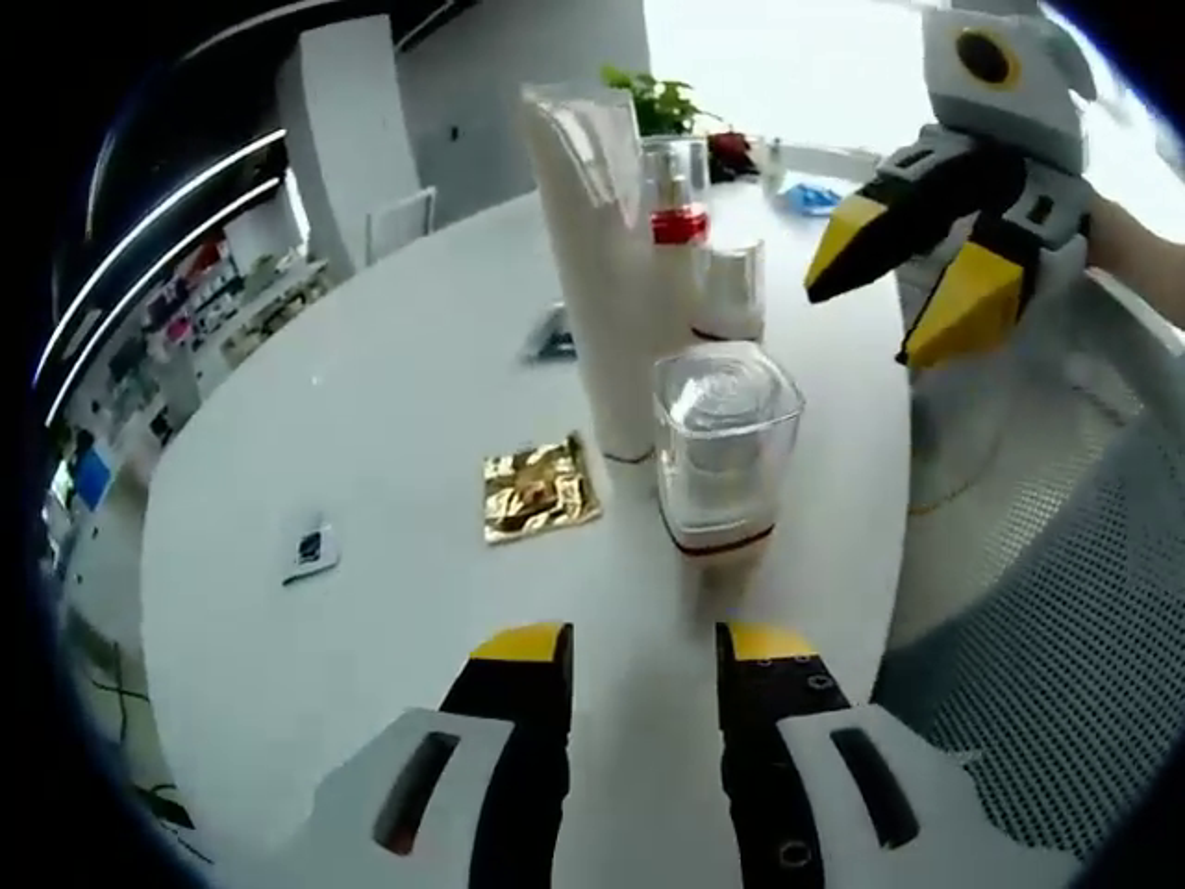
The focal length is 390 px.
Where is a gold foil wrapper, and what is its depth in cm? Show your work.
Location: (541, 491)
Edges: (485, 504), (587, 475)
Apparent size = sqrt((587 - 485)^2 + (504 - 475)^2) = 106 px
Real size ≈ 6.1 cm
Distance = focal length * real size / apparent size = 390 * 6.1 / 106 = 22.4 cm
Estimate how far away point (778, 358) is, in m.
0.28
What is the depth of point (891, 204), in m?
0.09
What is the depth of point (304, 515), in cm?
21.7
